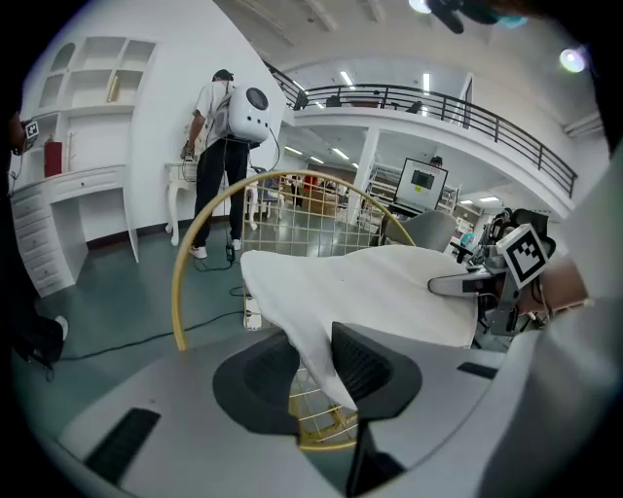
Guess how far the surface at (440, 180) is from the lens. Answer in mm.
About 1003 mm from the camera.
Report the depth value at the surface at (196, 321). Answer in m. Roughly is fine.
The depth is 0.61 m.
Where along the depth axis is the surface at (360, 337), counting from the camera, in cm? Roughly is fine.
I'd say 8 cm.
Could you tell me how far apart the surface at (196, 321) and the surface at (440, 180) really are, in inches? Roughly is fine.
Roughly 81 in in a straight line.
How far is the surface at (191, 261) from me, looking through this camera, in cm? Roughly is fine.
Around 99 cm.
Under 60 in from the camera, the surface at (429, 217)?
yes
